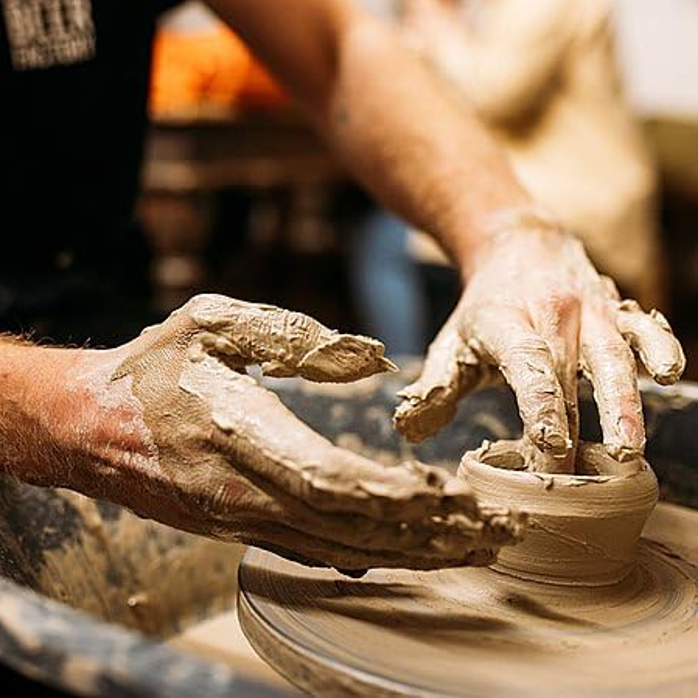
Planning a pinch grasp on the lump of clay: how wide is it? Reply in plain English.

The lump of clay has a width of 78 mm.

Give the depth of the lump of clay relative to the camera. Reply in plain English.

From where the picture was taken, the lump of clay is about 675 mm away.

